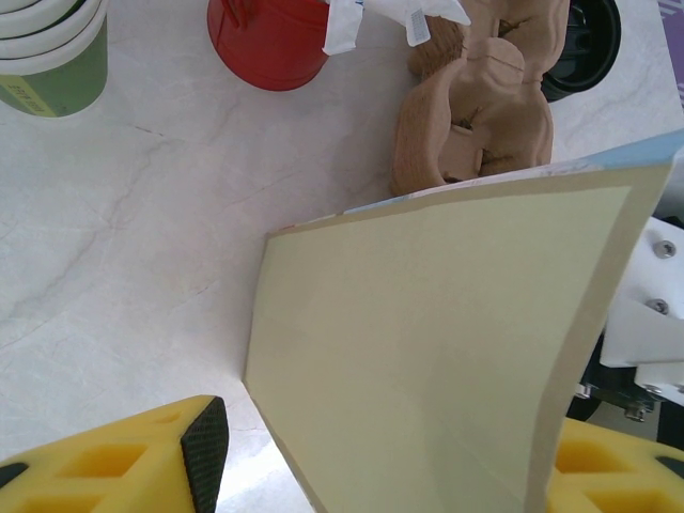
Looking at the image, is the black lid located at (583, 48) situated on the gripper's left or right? right
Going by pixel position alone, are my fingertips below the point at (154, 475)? no
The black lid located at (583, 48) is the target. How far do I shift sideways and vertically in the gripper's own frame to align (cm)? 22.3 centimeters right, 7.8 centimeters up
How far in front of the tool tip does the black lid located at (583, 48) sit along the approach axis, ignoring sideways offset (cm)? 35.0 centimeters
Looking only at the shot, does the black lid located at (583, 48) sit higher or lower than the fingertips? higher
